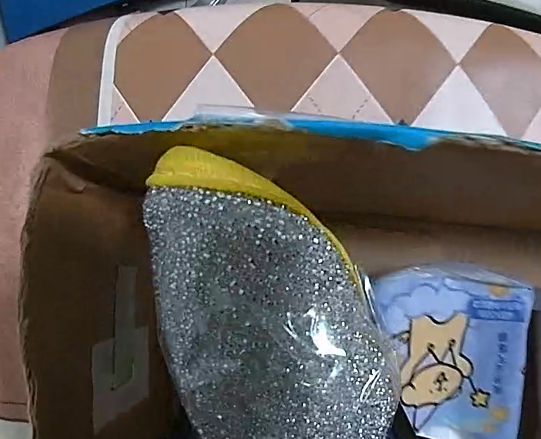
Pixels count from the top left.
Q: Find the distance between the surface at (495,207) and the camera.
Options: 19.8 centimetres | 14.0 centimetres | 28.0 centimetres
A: 14.0 centimetres
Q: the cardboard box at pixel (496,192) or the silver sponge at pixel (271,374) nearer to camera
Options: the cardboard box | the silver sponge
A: the silver sponge
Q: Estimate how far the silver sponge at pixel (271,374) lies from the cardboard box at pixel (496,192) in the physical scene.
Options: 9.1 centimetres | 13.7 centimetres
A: 9.1 centimetres
